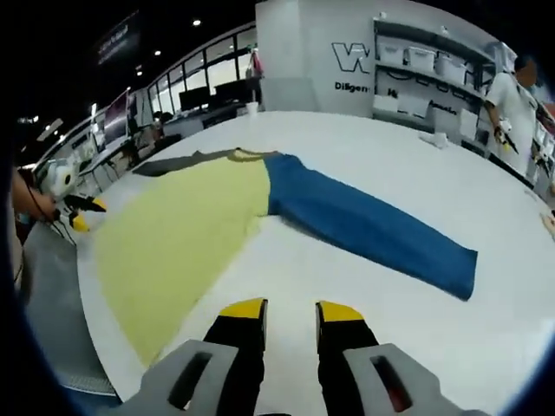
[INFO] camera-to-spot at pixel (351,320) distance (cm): 7.7
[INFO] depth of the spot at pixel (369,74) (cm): 166.1
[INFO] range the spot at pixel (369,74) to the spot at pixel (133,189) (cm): 265.1
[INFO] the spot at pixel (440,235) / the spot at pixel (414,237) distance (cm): 5.1
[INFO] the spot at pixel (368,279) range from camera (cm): 16.7
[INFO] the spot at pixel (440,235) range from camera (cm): 19.4
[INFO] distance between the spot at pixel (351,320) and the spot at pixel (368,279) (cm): 10.4
